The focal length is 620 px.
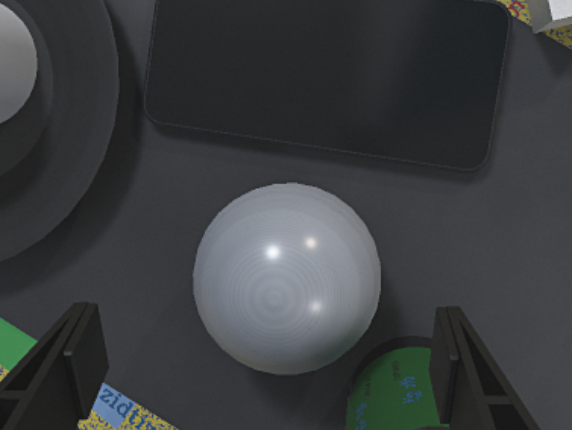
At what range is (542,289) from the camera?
0.258 m

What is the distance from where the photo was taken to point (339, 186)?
0.867 ft

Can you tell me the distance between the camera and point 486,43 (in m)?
0.242

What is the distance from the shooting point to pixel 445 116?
247 mm

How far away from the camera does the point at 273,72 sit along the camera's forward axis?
0.254 meters

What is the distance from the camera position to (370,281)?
0.708ft

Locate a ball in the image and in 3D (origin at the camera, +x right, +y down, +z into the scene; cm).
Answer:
(287, 278), at (0.1, 2.0, 20.1)

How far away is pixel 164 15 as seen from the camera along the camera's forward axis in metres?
0.257

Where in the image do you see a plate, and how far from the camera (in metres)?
(12, 161), 0.277 metres

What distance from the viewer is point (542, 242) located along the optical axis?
0.840 feet
